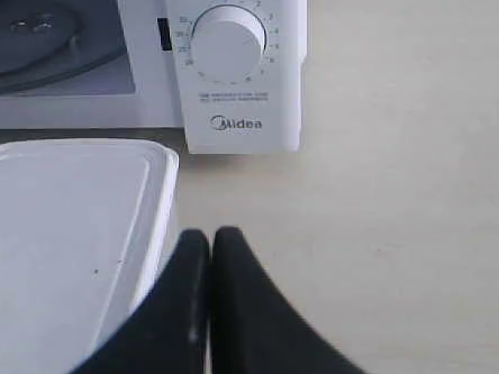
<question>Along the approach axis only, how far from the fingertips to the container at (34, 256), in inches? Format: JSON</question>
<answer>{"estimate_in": 5.4}</answer>
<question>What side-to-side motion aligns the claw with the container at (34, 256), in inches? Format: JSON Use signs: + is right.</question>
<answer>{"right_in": -3.4}</answer>
